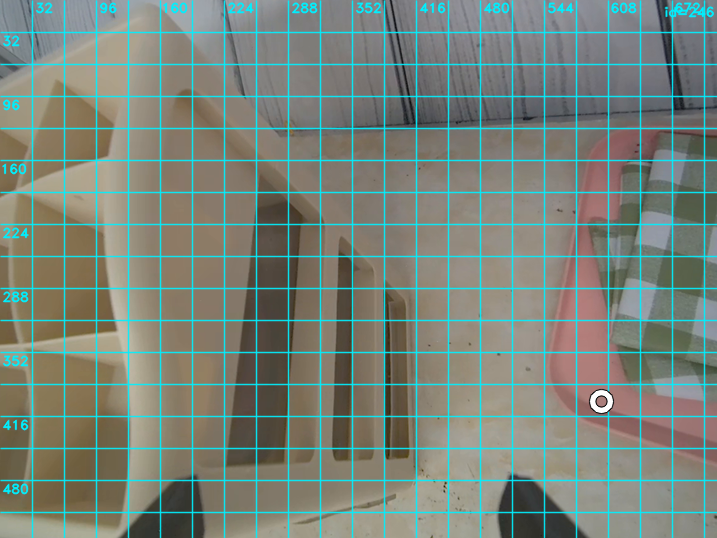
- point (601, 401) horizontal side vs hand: right
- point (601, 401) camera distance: 11 inches
